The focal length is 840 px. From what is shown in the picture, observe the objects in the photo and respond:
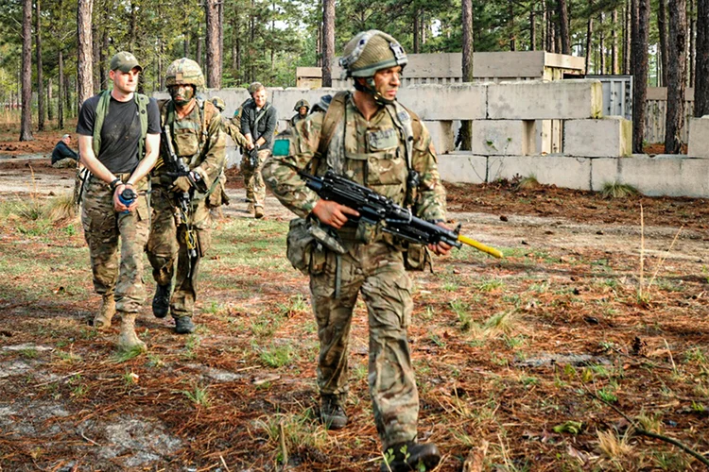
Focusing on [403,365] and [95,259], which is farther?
[95,259]

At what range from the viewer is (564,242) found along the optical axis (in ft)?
36.2

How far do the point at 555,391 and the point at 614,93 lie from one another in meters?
25.2

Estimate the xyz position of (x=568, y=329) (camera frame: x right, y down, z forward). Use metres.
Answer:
(1.67, 0.73, 6.55)

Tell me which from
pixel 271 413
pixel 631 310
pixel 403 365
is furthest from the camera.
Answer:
pixel 631 310

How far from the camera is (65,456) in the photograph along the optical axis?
4289 millimetres

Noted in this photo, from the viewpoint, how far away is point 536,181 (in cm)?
1623

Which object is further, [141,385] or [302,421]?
[141,385]

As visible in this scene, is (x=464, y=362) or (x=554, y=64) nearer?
(x=464, y=362)

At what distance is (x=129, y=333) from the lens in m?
6.06

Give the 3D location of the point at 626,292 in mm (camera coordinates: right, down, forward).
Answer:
(2488, 515, 7711)

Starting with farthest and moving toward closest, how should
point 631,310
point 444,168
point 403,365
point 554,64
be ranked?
point 554,64 → point 444,168 → point 631,310 → point 403,365

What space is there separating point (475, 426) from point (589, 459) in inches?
26.8

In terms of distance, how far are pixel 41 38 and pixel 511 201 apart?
32.7 m

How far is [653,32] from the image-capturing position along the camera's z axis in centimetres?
5422

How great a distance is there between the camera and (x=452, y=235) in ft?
13.4

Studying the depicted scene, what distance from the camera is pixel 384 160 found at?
419 cm

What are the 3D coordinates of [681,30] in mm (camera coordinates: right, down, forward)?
(7063, -4446, 18219)

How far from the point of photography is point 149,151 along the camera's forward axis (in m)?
6.33

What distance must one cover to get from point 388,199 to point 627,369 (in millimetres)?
2357

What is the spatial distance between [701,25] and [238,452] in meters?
17.3

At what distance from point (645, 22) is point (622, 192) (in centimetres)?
984

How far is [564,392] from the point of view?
16.5 ft
